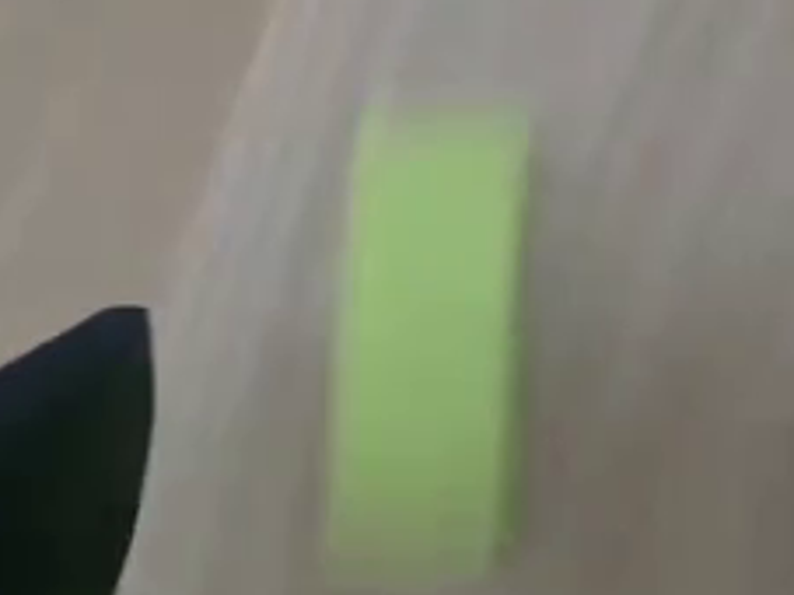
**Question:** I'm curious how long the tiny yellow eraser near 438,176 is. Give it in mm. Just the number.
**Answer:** 54

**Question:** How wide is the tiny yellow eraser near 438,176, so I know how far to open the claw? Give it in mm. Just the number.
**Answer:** 21

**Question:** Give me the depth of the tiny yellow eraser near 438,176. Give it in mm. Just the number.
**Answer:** 135

